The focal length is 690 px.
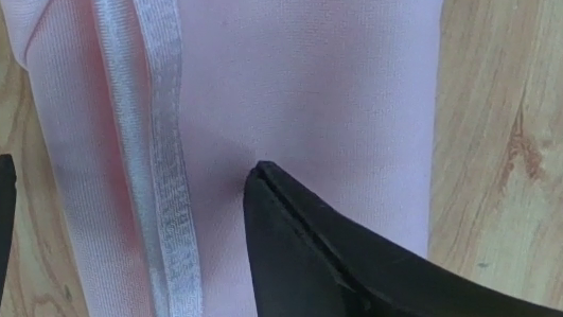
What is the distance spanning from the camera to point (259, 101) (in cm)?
14.4

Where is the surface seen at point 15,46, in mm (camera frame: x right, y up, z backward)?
(-51, 21, -123)

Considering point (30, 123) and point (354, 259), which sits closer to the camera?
point (354, 259)

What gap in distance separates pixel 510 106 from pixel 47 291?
12.8 cm

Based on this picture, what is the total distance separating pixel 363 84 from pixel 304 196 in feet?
0.118

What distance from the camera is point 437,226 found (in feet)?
0.662

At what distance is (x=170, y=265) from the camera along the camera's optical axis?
0.151 m

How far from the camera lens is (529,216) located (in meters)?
0.209

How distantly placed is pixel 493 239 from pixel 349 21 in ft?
0.318

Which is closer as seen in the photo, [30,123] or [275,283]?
[275,283]

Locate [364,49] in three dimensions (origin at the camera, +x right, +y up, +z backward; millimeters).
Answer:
(16, 22, -143)

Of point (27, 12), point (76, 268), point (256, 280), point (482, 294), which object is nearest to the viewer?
point (482, 294)

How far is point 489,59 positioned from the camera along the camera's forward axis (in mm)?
176

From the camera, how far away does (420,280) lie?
0.088m

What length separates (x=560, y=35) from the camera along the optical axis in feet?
0.585

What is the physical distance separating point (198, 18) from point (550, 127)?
10.6 cm

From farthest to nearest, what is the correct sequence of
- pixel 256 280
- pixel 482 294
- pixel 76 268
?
pixel 76 268
pixel 256 280
pixel 482 294

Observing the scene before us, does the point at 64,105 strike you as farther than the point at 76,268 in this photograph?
No

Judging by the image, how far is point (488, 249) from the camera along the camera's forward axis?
0.696ft

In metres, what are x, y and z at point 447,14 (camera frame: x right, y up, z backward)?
(0.037, 0.033, -0.165)

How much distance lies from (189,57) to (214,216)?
0.038 m

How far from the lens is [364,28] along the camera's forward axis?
0.140 metres

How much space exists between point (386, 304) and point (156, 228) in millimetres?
80
